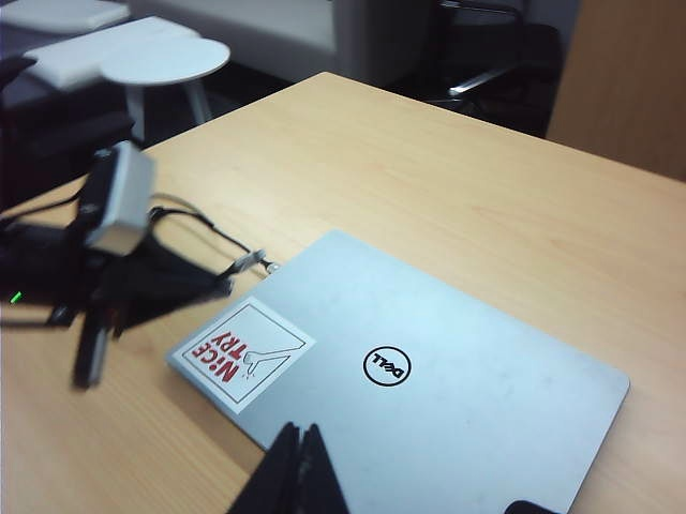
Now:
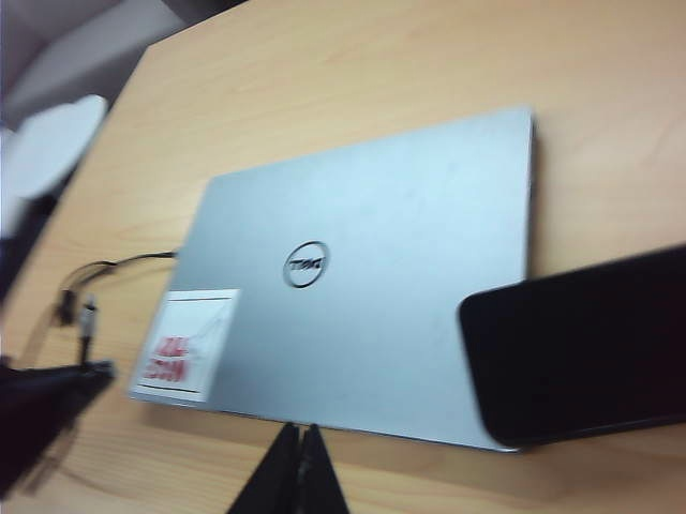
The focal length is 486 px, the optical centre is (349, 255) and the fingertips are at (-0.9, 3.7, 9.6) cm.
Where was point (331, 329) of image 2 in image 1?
[385, 437]
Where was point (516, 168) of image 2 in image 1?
[598, 420]
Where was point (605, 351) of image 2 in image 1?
out of view
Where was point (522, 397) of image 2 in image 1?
out of view
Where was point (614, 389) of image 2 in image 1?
out of view
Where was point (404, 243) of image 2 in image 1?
[479, 412]
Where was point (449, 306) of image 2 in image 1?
[495, 493]
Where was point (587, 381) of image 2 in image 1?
out of view
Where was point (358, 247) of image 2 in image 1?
[438, 385]
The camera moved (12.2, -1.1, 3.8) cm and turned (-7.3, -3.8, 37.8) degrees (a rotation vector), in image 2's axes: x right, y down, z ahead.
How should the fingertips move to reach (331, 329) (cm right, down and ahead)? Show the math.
Match in image 1: (385, 437)
Lens distortion: small
Corrected for the turn = (385, 437) rotated by (7.3, 3.8, -37.8) degrees = (497, 307)
Shift in x = 497 - 331 = 166 px
Pixels from centre = 497 - 349 = 148 px
Depth = (focal length * move right - pixels from centre * move ahead) / shift = (486 * 12.2 - 148 * 3.8) / 166 = (5929.2 - 562.4) / 166 = 5366.8 / 166 = 32.3 cm
Right of the camera = (x - centre x) * depth / focal length = (331 - 349) * 32.3 / 486 = -1.2 cm
Down from the camera = (y - centre y) * depth / focal length = (329 - 255) * 32.3 / 486 = 4.9 cm
From the fingertips = (right, down, depth) - fingertips = (-1.2, 4.9, 32.3) - (-0.9, 3.7, 9.6) = (-0.3, 1.2, 22.7) cm
Between the fingers? no
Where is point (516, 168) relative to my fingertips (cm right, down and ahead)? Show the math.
Match in image 1: (598, 420)
Lens distortion: small
Corrected for the turn = (598, 420) rotated by (7.3, 3.8, -37.8) degrees = (666, 163)
Shift in x = 666 - 516 = 150 px
Pixels from centre = 666 - 349 = 317 px
Depth = (focal length * move right - pixels from centre * move ahead) / shift = (486 * 12.2 - 317 * 3.8) / 150 = (5929.2 - 1204.6) / 150 = 4724.6 / 150 = 31.5 cm
Right of the camera = (x - centre x) * depth / focal length = (516 - 349) * 31.5 / 486 = 10.8 cm
Down from the camera = (y - centre y) * depth / focal length = (168 - 255) * 31.5 / 486 = -5.6 cm
From the fingertips = (right, down, depth) - fingertips = (10.8, -5.6, 31.5) - (-0.9, 3.7, 9.6) = (11.7, -9.3, 21.9) cm
Between the fingers? no
